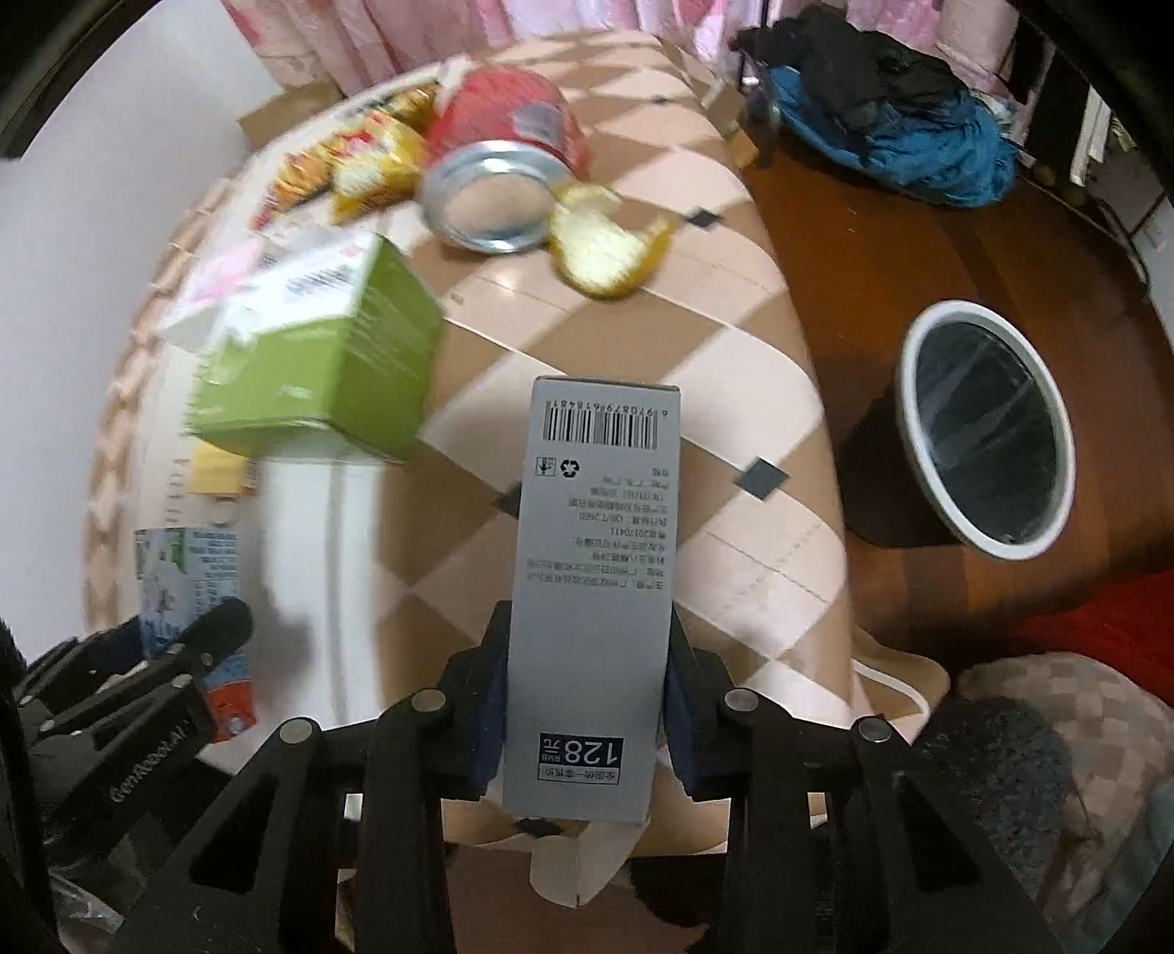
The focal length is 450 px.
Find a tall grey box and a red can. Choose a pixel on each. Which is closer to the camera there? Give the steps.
Tall grey box: pixel (599, 580), depth ≈ 10.5 cm
Red can: pixel (507, 155), depth ≈ 13.0 cm
Compare the depths: 10.5 < 13.0
Answer: tall grey box
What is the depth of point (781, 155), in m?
0.684
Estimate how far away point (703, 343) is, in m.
0.157
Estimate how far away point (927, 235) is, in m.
0.601
